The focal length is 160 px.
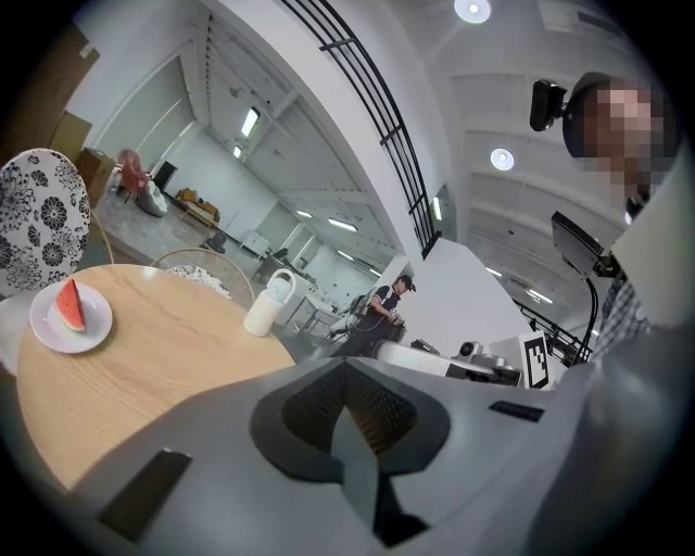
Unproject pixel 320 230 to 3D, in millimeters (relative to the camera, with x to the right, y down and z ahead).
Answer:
(-768, -1555, 5307)

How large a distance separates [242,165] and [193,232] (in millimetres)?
2765

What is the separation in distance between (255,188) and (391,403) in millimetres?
6401

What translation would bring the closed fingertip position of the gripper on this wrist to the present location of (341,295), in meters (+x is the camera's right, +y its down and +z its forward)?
(-0.089, 0.542, 5.118)

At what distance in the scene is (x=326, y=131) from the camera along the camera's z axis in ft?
6.002

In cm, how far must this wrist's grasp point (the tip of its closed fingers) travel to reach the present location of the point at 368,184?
240.8

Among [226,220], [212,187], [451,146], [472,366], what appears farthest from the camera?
[226,220]

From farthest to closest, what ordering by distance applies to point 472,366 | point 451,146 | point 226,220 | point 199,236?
point 226,220 → point 199,236 → point 451,146 → point 472,366

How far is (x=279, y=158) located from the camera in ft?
10.277

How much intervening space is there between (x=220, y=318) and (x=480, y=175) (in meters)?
4.624

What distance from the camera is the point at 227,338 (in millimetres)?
338

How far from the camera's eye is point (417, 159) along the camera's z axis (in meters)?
2.513

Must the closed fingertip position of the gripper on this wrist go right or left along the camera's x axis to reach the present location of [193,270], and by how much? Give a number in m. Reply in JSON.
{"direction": "left", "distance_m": 0.734}

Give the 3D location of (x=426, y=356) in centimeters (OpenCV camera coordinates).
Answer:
(7.0, 6.8, 12.3)

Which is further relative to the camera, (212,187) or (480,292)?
(212,187)

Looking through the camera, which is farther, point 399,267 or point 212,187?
point 212,187

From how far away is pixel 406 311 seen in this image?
3.309 metres

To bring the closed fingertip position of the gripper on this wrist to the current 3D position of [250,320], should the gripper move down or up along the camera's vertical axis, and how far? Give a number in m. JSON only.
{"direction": "down", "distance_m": 0.072}

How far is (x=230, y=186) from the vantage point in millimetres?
4282

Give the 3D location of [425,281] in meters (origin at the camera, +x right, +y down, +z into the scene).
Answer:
(1.800, 0.097, 3.423)

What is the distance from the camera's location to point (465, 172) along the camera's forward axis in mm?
2832

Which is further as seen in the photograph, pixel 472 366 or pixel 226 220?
pixel 226 220

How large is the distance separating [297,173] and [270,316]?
399.8cm

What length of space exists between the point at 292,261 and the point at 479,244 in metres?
5.769

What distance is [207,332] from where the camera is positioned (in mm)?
303

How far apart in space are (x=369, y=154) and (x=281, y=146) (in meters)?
2.103

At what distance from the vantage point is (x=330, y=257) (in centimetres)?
553.1
